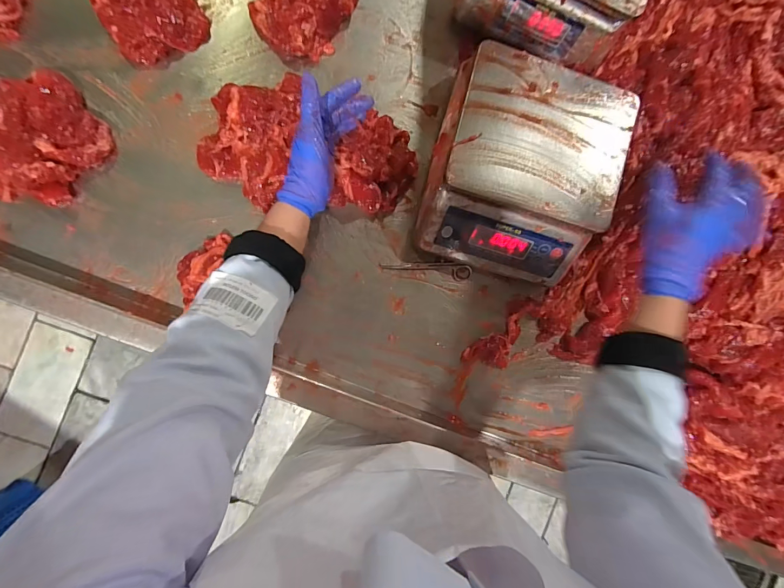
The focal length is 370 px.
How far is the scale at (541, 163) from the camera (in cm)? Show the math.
Edge pixels: (560, 65), (495, 273)
True size ~ 30.2 cm
Apparent size = sqrt((560 - 495)**2 + (273 - 65)**2) = 218 px
Depth = focal length * true size / apparent size = 370 * 30.2 / 218 = 51.3 cm
